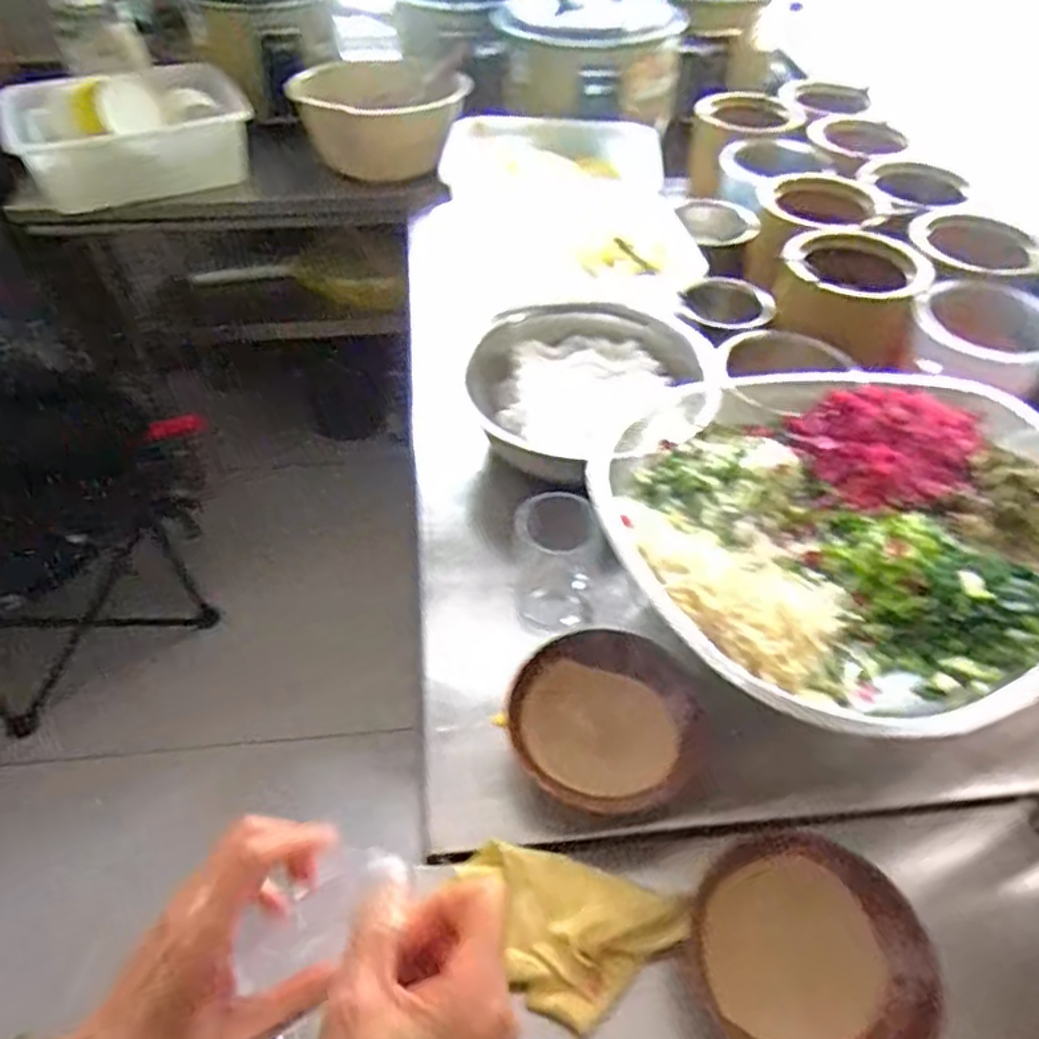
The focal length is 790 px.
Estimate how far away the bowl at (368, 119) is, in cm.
145.6
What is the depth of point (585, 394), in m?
0.877
